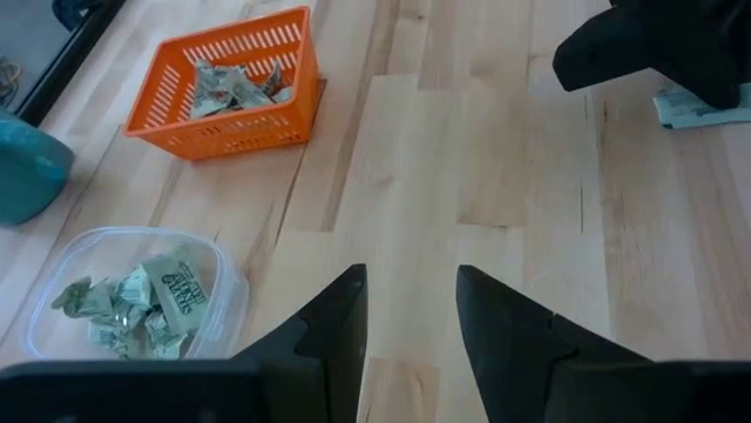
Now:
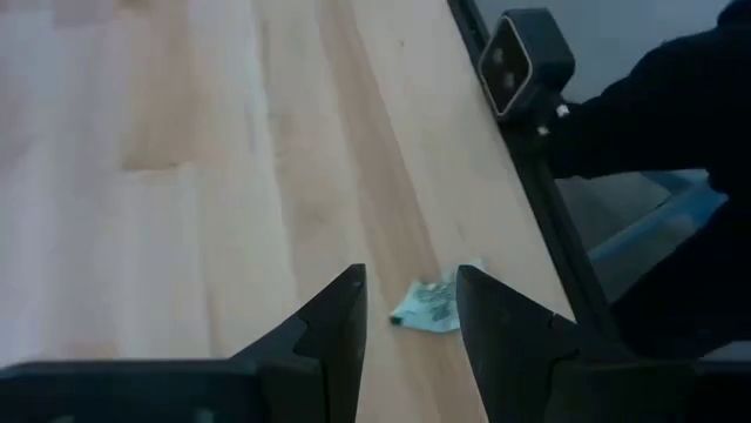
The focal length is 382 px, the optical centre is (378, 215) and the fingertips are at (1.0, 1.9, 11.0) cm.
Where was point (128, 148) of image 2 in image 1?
[466, 203]
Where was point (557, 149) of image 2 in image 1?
out of view
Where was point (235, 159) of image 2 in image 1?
[563, 236]
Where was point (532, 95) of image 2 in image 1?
out of view
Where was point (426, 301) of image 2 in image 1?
out of view
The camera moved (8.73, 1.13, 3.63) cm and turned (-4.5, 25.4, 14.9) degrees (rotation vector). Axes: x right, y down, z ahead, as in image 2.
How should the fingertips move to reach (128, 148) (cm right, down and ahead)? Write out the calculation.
Same point in image 1: (466, 203)
Lens distortion: small
Corrected for the turn = (466, 203) rotated by (4.5, -25.4, -14.9) degrees = (285, 173)
Parallax in x = 285 - 128 = 157 px
Pixels from centre = 285 - 378 = -93 px
Depth = (focal length * move right - pixels from centre * move ahead) / parallax = (382 * 8.73 - (-93) * 3.63) / 157 = (3334.86 - (-337.59)) / 157 = 3672.45 / 157 = 23.4 cm
Right of the camera: about -15.5 cm
Down from the camera: about -4.1 cm
From the fingertips = (right, down, depth) - fingertips = (-15.5, -4.1, 23.4) - (1.0, 1.9, 11.0) = (-16.5, -6.0, 12.4) cm
Is that point where the fingertips would close? no
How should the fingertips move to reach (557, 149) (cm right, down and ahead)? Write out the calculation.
Same point in image 1: out of view, so can't triangulate
Depth: about 22.2 cm
Right of the camera = (x - centre x) * depth / focal length = (557 - 378) * 22.2 / 382 = 10.4 cm
Down from the camera = (y - centre y) * depth / focal length = (149 - 215) * 22.2 / 382 = -3.8 cm
From the fingertips = (right, down, depth) - fingertips = (10.4, -3.8, 22.2) - (1.0, 1.9, 11.0) = (9.4, -5.7, 11.2) cm
Is that point where the fingertips would close? no
